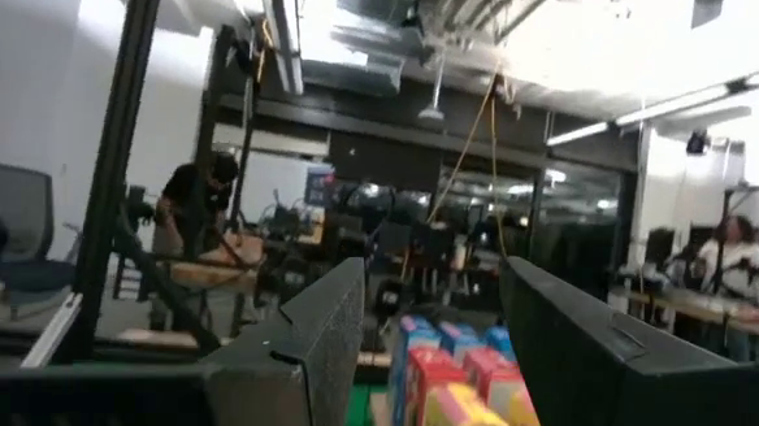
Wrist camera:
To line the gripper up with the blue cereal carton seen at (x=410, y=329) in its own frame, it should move 3 mm left and 275 mm down.
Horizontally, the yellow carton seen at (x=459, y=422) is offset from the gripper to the right.
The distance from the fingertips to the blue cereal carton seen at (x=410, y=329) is 446 mm.
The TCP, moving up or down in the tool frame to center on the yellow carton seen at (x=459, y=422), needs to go 191 mm down.
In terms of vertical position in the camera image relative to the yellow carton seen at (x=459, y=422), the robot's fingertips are further up.
